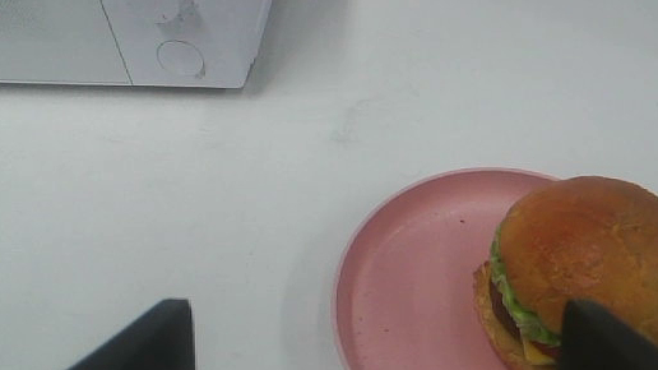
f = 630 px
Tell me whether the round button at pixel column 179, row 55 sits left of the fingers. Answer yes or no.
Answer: yes
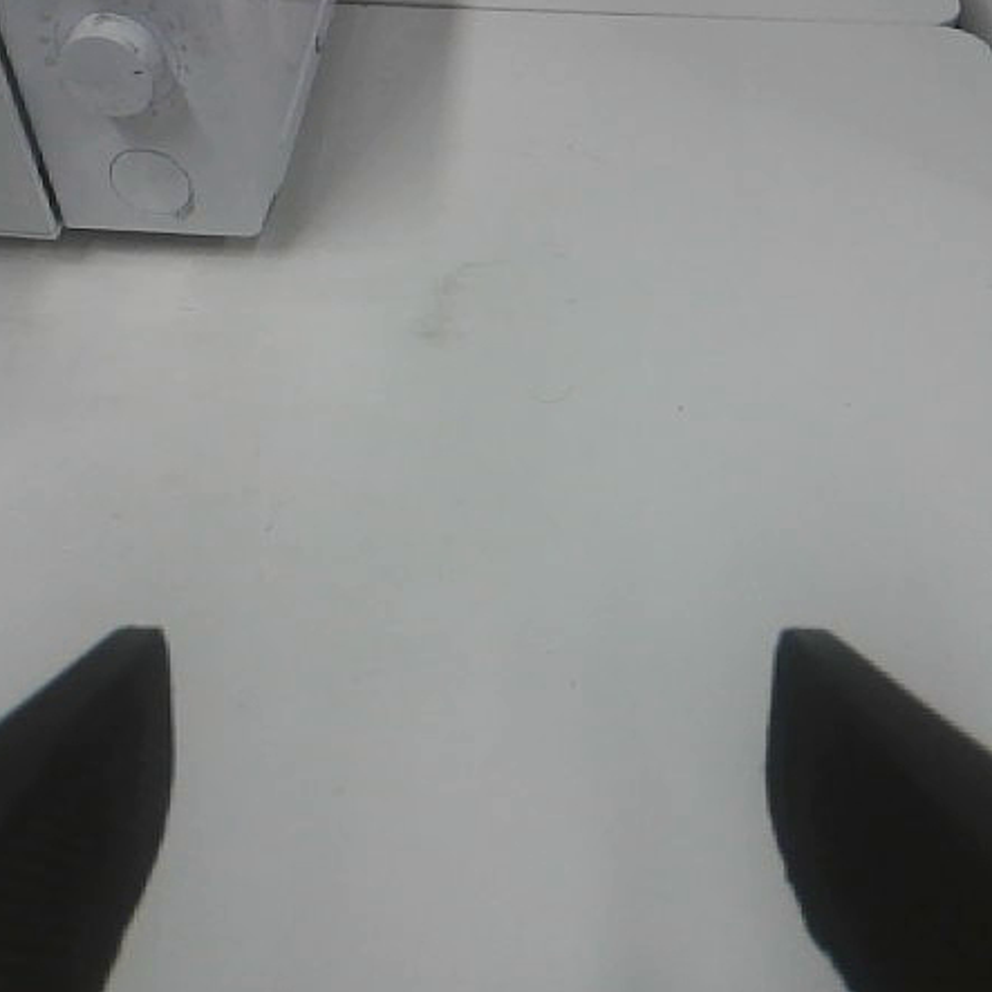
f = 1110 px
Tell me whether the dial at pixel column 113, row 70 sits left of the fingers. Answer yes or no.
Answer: yes
